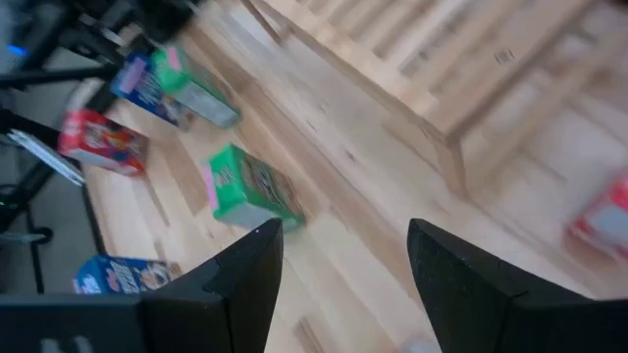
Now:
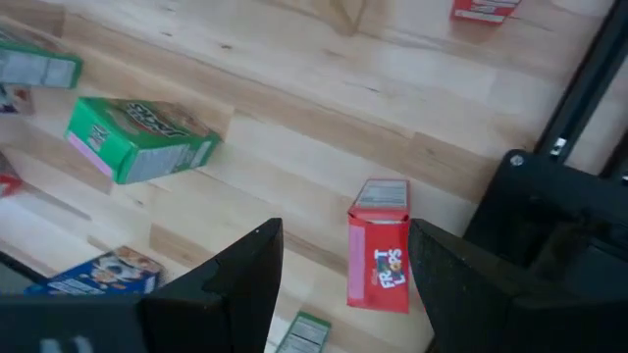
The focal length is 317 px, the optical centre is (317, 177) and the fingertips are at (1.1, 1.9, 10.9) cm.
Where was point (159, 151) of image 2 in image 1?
[257, 209]
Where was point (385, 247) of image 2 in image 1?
out of view
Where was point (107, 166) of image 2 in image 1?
[216, 201]
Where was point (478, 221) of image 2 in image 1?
out of view
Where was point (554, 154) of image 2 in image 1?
out of view
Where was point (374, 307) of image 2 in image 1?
out of view
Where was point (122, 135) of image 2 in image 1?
[241, 185]
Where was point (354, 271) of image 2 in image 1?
out of view
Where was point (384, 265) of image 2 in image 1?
out of view
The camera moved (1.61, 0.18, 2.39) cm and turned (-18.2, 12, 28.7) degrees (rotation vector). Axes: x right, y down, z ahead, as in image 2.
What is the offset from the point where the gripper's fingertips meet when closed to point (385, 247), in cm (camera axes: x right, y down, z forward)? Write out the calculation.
Same point in image 1: out of view, so can't triangulate
Estimated depth ~ 20.8 cm
Right of the camera = (x - centre x) * depth / focal length = (385 - 317) * 20.8 / 317 = 4.5 cm
Down from the camera = (y - centre y) * depth / focal length = (247 - 177) * 20.8 / 317 = 4.6 cm
From the fingertips = (right, down, depth) - fingertips = (4.5, 4.6, 20.8) - (1.1, 1.9, 10.9) = (3.4, 2.7, 9.9) cm
Between the fingers? no
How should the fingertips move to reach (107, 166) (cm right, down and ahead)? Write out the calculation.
Same point in image 1: (216, 201)
Lens distortion: small, but there's too little parallax to triangulate reliably
Estimated depth ~ 26.8 cm
Right of the camera ~ -18.0 cm
Down from the camera ~ -1.0 cm
From the fingertips = (right, down, depth) - fingertips = (-18.0, -1.0, 26.8) - (1.1, 1.9, 10.9) = (-19.1, -2.9, 15.9) cm
Between the fingers? no
